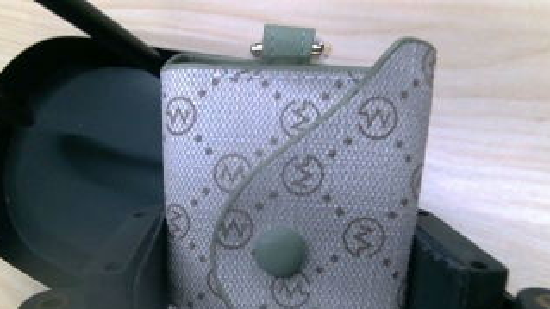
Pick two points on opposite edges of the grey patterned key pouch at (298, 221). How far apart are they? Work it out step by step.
Actual size ≈ 5.2 cm
Endpoints: (165, 219), (413, 223)
Apparent size = √((413 - 165)² + (223 - 219)²) = 248 px
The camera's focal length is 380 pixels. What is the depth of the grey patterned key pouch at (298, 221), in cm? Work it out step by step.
Depth = focal length × actual size / apparent size = 380 × 5.2 / 248 = 8.0 cm
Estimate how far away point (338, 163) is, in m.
0.071
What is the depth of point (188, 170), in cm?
7.6
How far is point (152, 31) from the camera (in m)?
0.251
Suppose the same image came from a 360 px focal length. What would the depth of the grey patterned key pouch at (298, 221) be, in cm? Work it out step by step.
Depth = focal length × actual size / apparent size = 360 × 5.2 / 248 = 7.5 cm
